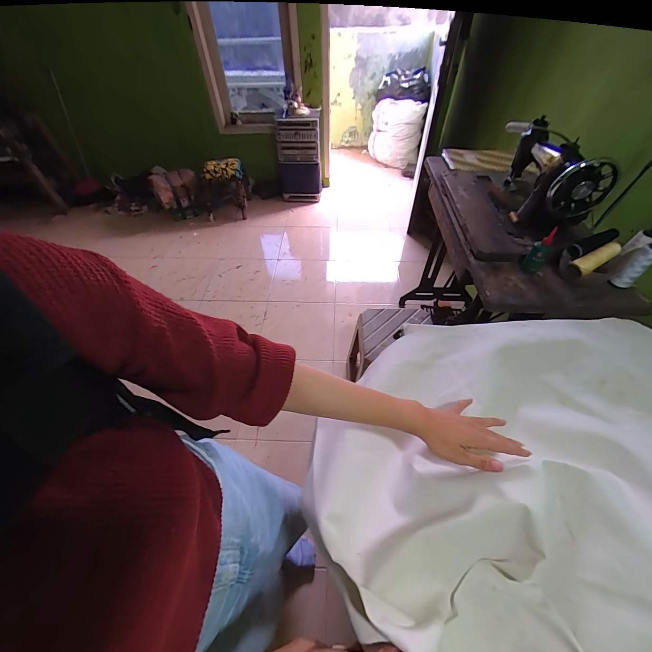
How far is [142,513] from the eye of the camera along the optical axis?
6.73 inches

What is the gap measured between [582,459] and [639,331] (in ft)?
1.164

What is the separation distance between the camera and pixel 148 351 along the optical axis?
0.205 m

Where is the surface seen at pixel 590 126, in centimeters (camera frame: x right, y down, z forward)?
(78.4, -59.1, 85.5)

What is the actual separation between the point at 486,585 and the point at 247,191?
2602mm

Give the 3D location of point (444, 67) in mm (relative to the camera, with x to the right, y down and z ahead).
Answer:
(526, -1147, 1280)

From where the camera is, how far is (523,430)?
493 millimetres

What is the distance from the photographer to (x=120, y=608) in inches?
6.08

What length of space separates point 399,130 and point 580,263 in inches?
85.59

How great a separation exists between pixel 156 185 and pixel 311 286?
4.556ft

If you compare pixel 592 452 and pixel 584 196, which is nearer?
pixel 592 452

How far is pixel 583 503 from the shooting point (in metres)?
0.391

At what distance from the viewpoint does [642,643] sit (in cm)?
31.6

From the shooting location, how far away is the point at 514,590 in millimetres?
356

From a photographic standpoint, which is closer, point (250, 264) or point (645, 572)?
point (645, 572)

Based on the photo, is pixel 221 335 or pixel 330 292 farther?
pixel 330 292

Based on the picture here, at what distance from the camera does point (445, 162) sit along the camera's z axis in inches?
43.02

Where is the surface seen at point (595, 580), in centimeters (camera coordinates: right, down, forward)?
(32.6, 30.7, 34.9)

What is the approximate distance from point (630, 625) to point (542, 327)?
452 millimetres

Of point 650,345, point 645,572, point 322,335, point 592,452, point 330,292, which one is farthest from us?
point 330,292

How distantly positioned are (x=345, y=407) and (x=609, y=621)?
1.265 feet

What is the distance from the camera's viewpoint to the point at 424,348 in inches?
23.53

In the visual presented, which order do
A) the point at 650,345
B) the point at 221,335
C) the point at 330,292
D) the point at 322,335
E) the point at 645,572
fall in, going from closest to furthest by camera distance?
1. the point at 221,335
2. the point at 645,572
3. the point at 650,345
4. the point at 322,335
5. the point at 330,292
